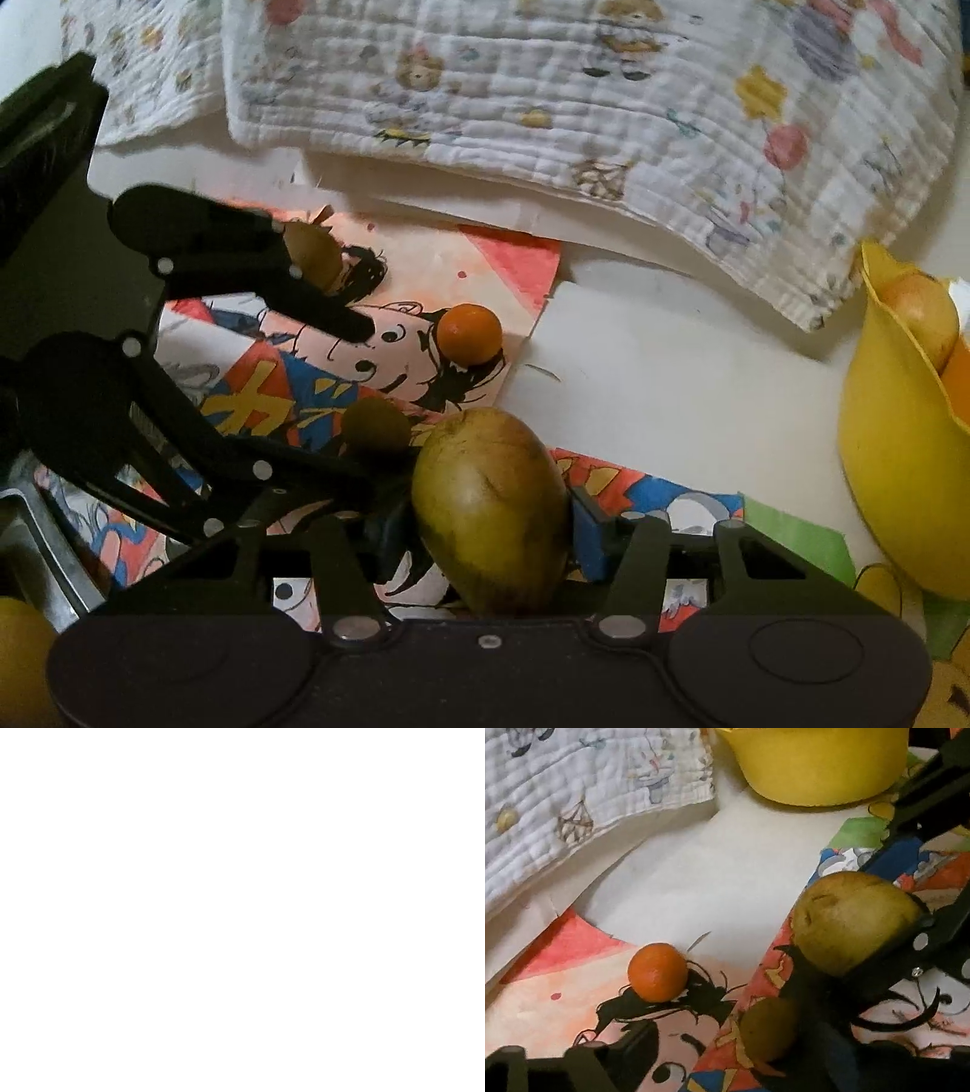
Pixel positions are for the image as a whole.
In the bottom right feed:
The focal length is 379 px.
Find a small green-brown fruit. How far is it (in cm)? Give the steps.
Position in the image: (771, 1028)
Opposite edges: (762, 998), (779, 1058)
Span in pixels = √((779 - 762)² + (1058 - 998)²) = 62 px
Physical span ≈ 2.8 cm
Distance = focal length × physical span / span in pixels = 379 × 2.8 / 62 = 17.1 cm
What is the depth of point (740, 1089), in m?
0.16
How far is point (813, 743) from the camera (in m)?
0.27
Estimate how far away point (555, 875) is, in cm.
23.7
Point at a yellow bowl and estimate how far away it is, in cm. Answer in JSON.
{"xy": [819, 754], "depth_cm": 27.8}
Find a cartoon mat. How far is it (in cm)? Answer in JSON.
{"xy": [681, 1041], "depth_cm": 18.6}
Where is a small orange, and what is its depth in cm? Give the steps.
Position in the image: (657, 971)
Opposite edges: (627, 973), (688, 973)
Span in pixels = 688 - 627 = 61 px
Physical span ≈ 3.4 cm
Distance = focal length × physical span / span in pixels = 379 × 3.4 / 61 = 21.1 cm
